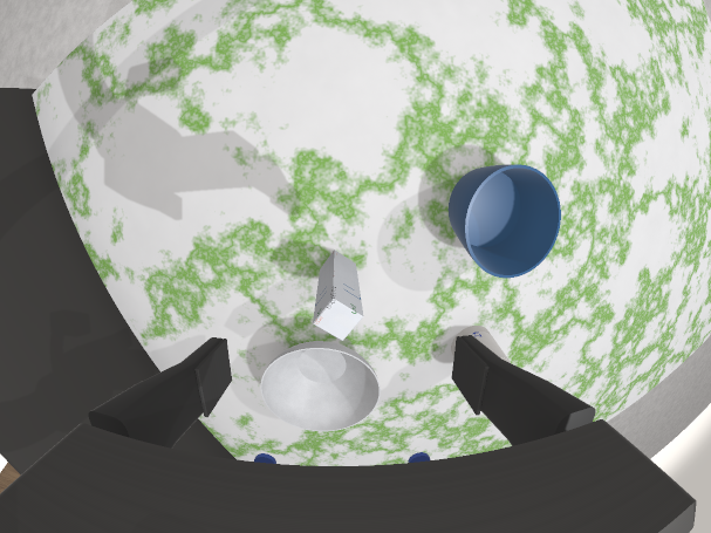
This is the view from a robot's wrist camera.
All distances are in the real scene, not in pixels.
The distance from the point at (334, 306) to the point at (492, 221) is 21.8 centimeters.
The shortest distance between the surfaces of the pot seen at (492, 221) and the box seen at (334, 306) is 10.9 centimeters.
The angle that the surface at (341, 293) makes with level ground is 90 degrees.
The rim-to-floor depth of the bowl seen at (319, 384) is 5.7 centimeters.
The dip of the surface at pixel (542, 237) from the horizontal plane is 85 degrees.
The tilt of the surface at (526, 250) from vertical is 7 degrees.
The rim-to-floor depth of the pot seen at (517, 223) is 6.7 centimeters.
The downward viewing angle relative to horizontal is 68 degrees.
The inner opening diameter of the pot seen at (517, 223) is 10.7 centimeters.
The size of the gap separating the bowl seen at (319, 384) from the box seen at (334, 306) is 5.2 centimeters.
